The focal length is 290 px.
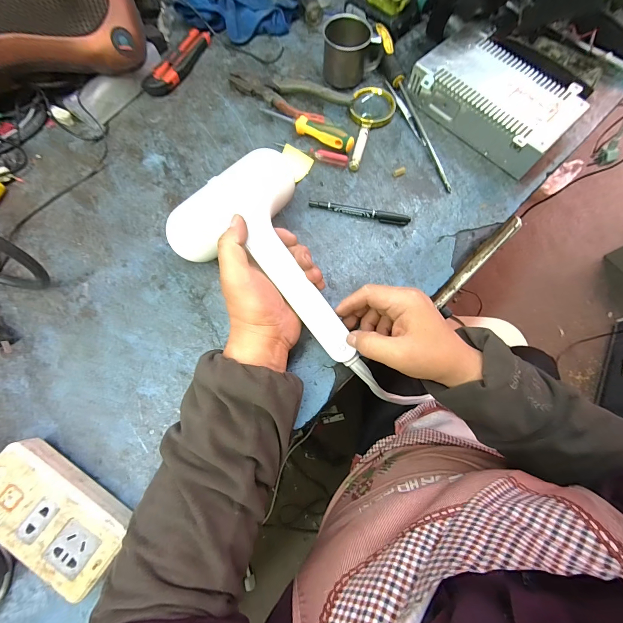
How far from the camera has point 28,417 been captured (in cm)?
33.0

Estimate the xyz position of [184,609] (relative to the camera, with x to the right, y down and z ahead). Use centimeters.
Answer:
(-9.3, 21.9, 21.6)

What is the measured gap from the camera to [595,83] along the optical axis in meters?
0.46

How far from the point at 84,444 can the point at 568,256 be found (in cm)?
168.5

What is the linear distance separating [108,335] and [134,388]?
7.4 cm

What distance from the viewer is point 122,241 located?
1.284 ft

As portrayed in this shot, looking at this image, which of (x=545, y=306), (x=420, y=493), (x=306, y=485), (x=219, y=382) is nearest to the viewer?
(x=219, y=382)

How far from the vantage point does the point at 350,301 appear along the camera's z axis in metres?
0.32

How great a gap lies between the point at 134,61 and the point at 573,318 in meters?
1.57

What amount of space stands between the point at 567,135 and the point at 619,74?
17.6 centimetres

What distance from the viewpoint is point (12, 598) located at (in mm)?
285

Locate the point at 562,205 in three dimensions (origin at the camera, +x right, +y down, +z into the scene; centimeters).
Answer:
(114.4, -48.5, 134.0)

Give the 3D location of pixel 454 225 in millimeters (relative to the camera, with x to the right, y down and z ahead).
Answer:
(194, -117, 399)

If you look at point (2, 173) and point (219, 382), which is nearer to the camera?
point (219, 382)

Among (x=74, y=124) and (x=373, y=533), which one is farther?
(x=74, y=124)

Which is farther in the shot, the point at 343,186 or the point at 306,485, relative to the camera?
the point at 306,485

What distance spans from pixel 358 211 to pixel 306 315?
0.17 meters

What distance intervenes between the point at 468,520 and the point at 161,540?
0.758 feet

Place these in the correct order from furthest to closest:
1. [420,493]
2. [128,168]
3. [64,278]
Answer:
1. [128,168]
2. [64,278]
3. [420,493]

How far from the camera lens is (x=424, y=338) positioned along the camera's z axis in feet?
0.92

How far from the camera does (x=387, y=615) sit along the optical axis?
0.623 ft

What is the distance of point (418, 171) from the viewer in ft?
1.39

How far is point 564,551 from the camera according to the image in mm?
181
